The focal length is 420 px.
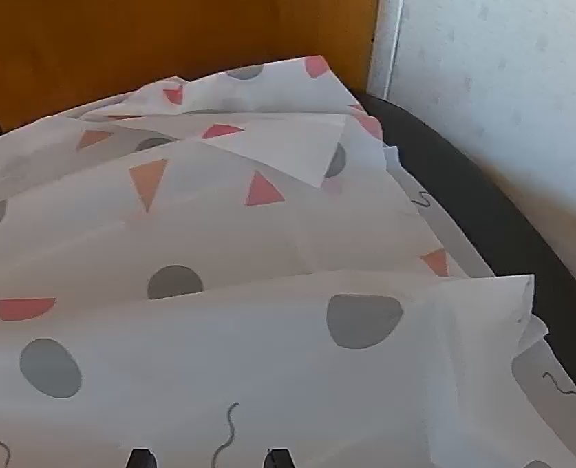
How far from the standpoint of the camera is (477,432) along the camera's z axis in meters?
0.149

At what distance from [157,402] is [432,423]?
0.121 m

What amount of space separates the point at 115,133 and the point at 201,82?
0.076 m

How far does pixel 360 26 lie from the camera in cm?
42.1

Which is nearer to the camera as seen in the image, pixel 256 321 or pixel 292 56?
pixel 256 321

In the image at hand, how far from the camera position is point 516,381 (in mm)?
211

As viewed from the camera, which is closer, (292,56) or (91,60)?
(91,60)

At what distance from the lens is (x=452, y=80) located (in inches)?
14.88

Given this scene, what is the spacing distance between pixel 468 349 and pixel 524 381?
9.0cm

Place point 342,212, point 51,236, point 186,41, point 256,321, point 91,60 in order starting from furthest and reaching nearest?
point 186,41 > point 91,60 > point 342,212 > point 51,236 > point 256,321

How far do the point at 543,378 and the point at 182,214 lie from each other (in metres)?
0.244

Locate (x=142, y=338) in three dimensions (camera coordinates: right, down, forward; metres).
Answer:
(-0.059, 0.041, 0.161)

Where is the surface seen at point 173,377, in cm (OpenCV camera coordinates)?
(-4.8, 5.9, 16.4)

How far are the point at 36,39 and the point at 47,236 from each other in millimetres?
175

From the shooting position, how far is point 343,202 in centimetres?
28.2

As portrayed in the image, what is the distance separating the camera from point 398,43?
42.2cm

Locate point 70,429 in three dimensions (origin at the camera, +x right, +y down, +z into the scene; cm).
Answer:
(-9.9, 8.7, 16.0)

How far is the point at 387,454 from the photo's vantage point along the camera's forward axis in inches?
6.70

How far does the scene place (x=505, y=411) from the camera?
0.193m

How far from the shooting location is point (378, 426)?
0.565 feet

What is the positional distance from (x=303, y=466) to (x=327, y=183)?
0.603ft

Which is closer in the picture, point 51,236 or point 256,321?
point 256,321

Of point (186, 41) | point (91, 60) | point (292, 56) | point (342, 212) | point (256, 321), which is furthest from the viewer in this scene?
point (292, 56)
